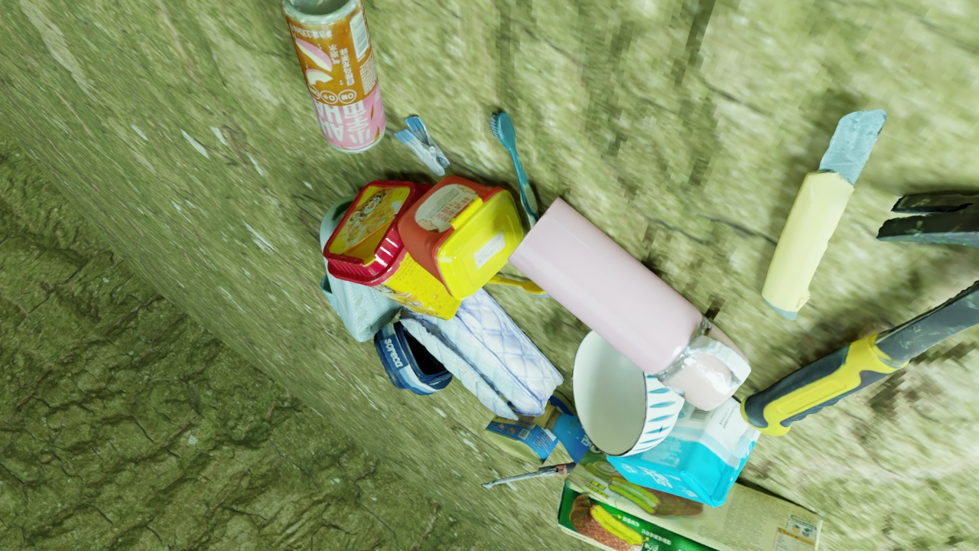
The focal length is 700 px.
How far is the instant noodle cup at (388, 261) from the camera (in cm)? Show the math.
Edge pixels: (411, 181), (411, 310)
Real size parallel to the image plane ~ 13.1 cm
Size in pixels = 310 - 181 = 129 px
Depth = focal length * real size / size in pixels = 700 * 13.1 / 129 = 71.1 cm
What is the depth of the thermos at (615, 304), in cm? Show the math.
Edge pixels: (532, 227), (736, 392)
Real size parallel to the image plane ~ 20.2 cm
Size in pixels = sqrt((736 - 532)**2 + (392 - 227)**2) = 262 px
Depth = focal length * real size / size in pixels = 700 * 20.2 / 262 = 54.0 cm
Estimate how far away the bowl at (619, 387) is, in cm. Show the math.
Edge pixels: (575, 357), (672, 429)
Real size parallel to the image plane ~ 10.9 cm
Size in pixels = sqrt((672 - 575)**2 + (429 - 357)**2) = 121 px
Depth = focal length * real size / size in pixels = 700 * 10.9 / 121 = 63.1 cm
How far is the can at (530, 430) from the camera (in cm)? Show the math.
Edge pixels: (485, 432), (584, 432)
Real size parallel to the image plane ~ 13.0 cm
Size in pixels = 584 - 485 = 99 px
Depth = focal length * real size / size in pixels = 700 * 13.0 / 99 = 91.9 cm
